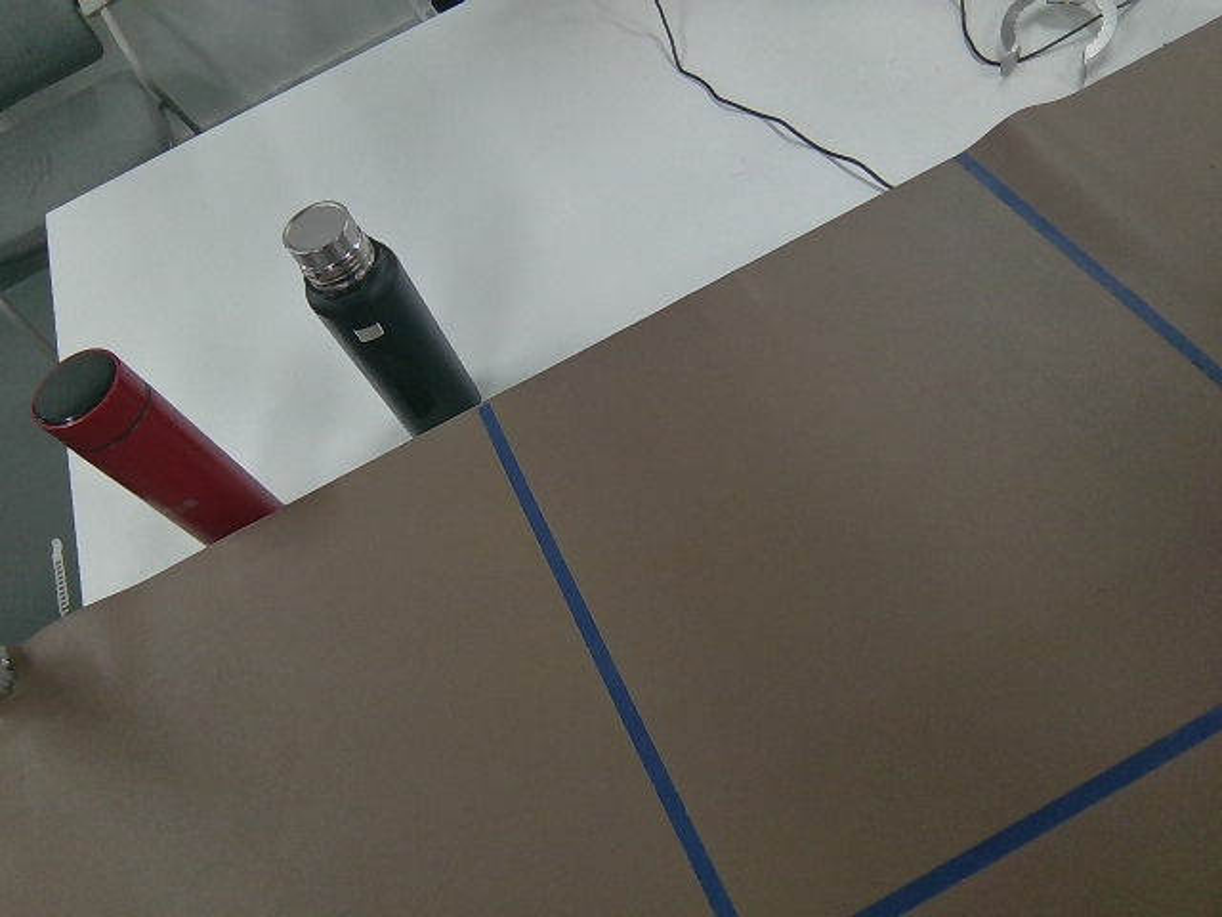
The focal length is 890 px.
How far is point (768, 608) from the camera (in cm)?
51.7
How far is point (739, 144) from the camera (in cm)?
87.3
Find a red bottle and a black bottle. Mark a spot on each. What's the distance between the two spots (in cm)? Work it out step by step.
Red bottle: pixel (96, 405), depth: about 55.8 cm
Black bottle: pixel (363, 295), depth: about 60.8 cm
Offset in the image plane: about 17.4 cm
Depth offset = 60.8 - 55.8 = 5.0 cm
Straight-line distance = sqrt(offset in the image plane^2 + depth offset^2) = sqrt(17.4^2 + 5.0^2) = 18.1 cm
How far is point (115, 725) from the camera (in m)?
0.577
